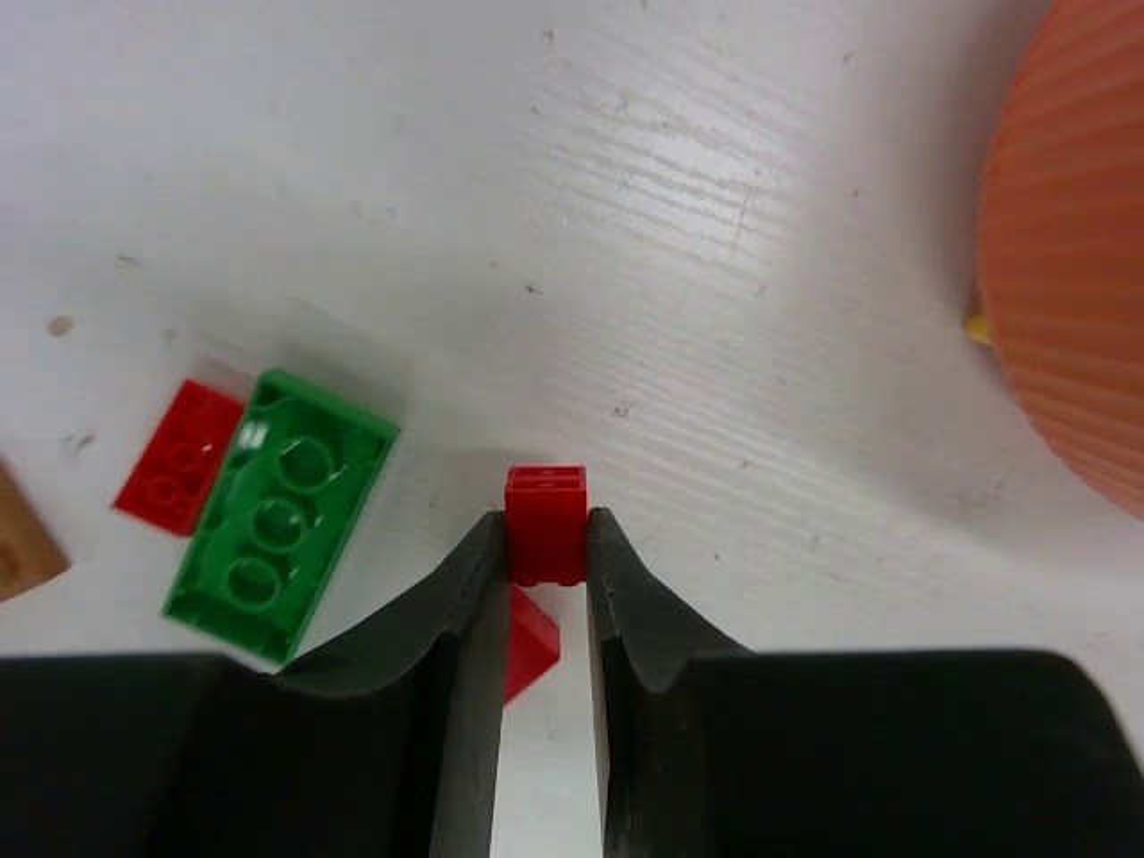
Query: Which way should the camera turn, left or right, for the orange bowl @ <1062, 195> to leave the frame before whatever is at the centre of the current view does?
Result: left
Query: Cropping away the half of the image with the green brick @ <308, 454>, which half would be kept, right or left?
Result: right
Query: Pushed sideways the long way to the frame's border, which border does the orange bowl @ <1062, 195> hit, right or left?
Result: left
Query: The green brick @ <308, 454> lands on which side, right or left, if the image is flipped top-to-bottom?
Result: left
